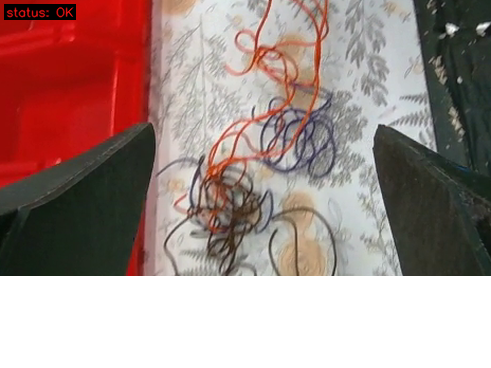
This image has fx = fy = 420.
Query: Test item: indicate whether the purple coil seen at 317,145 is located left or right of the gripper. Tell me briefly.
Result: Right, as far as I can tell.
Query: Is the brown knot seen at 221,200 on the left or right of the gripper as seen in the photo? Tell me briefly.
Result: Left for the brown knot seen at 221,200.
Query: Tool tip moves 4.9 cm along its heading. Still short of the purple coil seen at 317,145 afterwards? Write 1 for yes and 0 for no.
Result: 1
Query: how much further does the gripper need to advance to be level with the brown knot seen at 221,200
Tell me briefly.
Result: About 7.2 cm.
